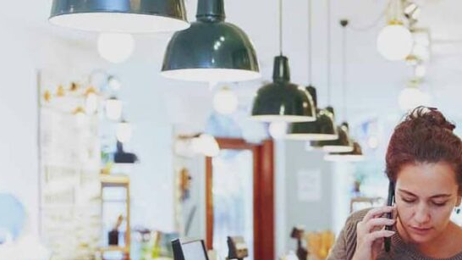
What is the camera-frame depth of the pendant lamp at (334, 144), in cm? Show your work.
Edge pixels: (309, 142), (354, 142)
Physical size across the view ≈ 36.7 cm
Apparent size = 354 - 309 = 45 px
Focal length ≈ 1020 px
Depth = focal length × physical size / apparent size = 1020 × 36.7 / 45 = 831.9 cm
